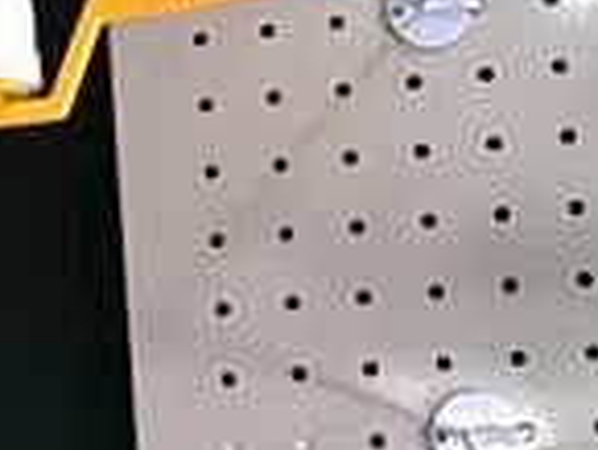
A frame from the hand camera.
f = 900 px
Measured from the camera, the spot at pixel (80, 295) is 38.4 centimeters away.
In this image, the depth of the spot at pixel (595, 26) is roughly 38.5 centimeters.
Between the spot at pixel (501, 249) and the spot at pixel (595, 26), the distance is 9.8 centimeters.
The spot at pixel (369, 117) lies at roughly 37.9 centimeters from the camera.
